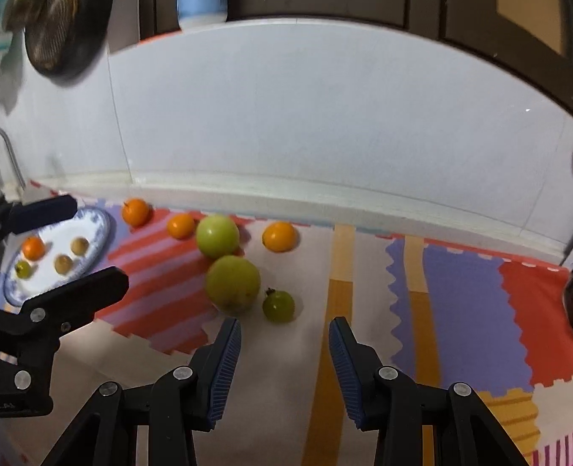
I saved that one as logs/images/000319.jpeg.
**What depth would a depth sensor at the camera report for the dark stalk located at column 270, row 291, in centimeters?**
Approximately 22.8 cm

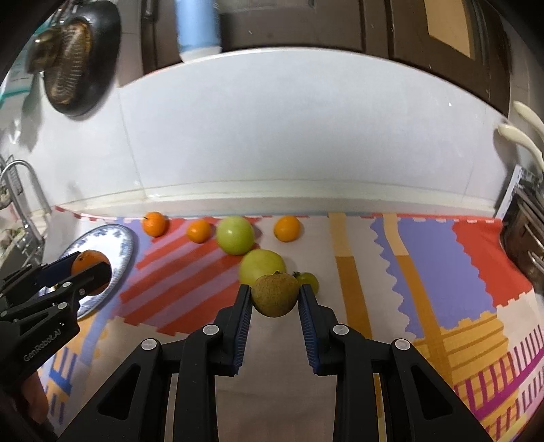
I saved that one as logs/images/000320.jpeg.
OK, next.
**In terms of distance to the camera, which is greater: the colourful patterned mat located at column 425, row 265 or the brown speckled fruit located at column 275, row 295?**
The colourful patterned mat

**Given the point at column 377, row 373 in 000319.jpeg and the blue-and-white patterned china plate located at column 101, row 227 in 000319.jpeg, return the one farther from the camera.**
The blue-and-white patterned china plate located at column 101, row 227 in 000319.jpeg

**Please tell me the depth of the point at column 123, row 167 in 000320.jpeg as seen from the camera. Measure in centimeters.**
Approximately 28.4 cm

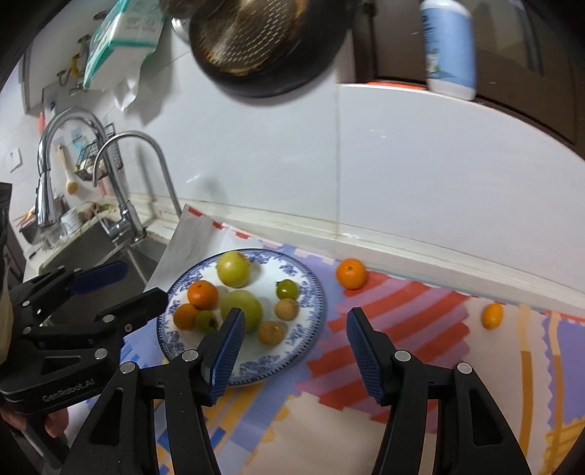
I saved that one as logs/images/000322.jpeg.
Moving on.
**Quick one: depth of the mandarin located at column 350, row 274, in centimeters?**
Approximately 27.6 cm

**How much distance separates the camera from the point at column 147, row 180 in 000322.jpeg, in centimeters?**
Approximately 49.1 cm

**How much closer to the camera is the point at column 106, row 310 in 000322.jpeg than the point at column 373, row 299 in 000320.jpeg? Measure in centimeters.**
12.0 cm

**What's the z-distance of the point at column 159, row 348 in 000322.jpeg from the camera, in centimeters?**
Approximately 22.9 cm

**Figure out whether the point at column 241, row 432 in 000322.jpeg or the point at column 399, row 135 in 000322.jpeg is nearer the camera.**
The point at column 241, row 432 in 000322.jpeg

